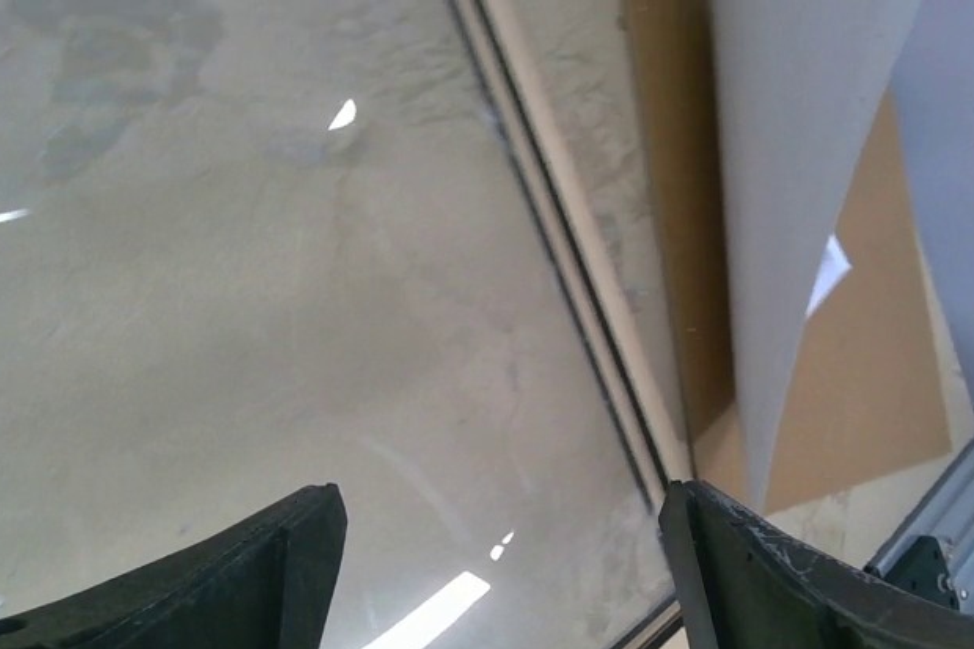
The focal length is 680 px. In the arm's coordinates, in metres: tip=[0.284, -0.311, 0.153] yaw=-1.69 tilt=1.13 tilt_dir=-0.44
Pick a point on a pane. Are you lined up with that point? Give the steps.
Pane: at (242, 315)
Going straight down, the gripper lands at: (318, 505)
Offset right in the picture: about -0.034 m
Offset up in the picture: about 0.069 m
Picture right, in the arm's axes = (cos(yaw), sin(yaw)) = (cos(-1.69), sin(-1.69)) = (-0.119, -0.993)
Picture up, in the arm's axes = (-sin(yaw), cos(yaw)) = (0.993, -0.119)
Move = offset right * picture right + offset up * picture up = -0.034 * (-0.119, -0.993) + 0.069 * (0.993, -0.119) = (0.073, 0.026) m
Goal = tip + move = (0.284, -0.311) + (0.073, 0.026) = (0.357, -0.285) m
Distance to move = sqrt(0.073^2 + 0.026^2) = 0.077 m
Lined up (within 0.02 m)? 0.077 >= 0.02, so no
